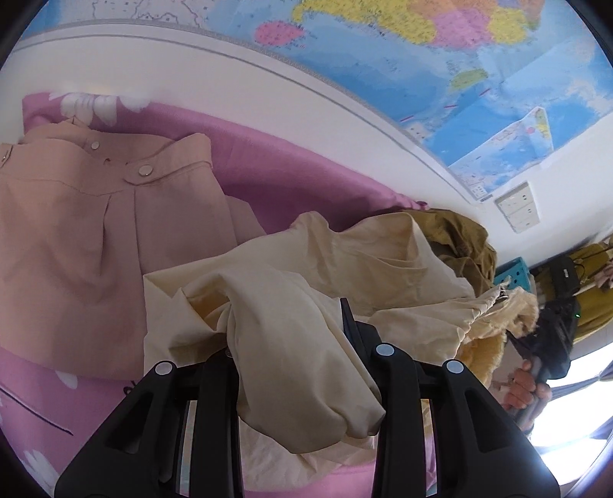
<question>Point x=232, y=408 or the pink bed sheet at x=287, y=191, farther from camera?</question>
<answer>the pink bed sheet at x=287, y=191</answer>
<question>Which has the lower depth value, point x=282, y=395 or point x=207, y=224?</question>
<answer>point x=282, y=395</answer>
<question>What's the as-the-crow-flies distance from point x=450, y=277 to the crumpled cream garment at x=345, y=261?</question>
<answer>6 inches</answer>
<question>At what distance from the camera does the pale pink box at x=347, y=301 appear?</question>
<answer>There isn't a pale pink box in this view.</answer>
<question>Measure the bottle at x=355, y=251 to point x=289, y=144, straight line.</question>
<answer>I can't see the bottle here.</answer>
